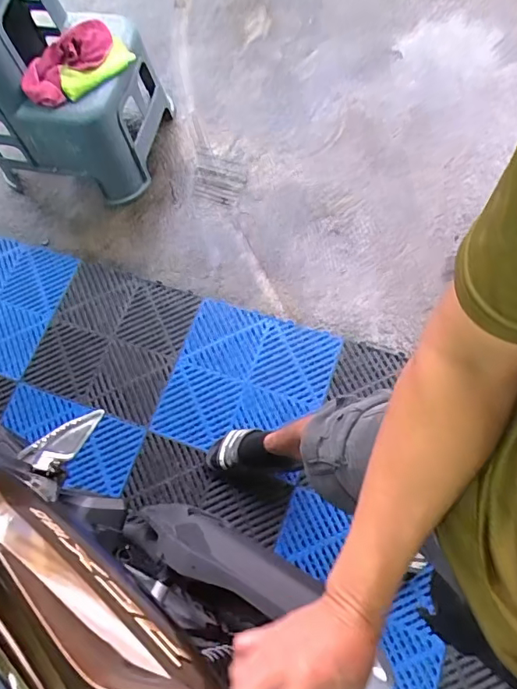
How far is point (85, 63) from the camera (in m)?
1.161
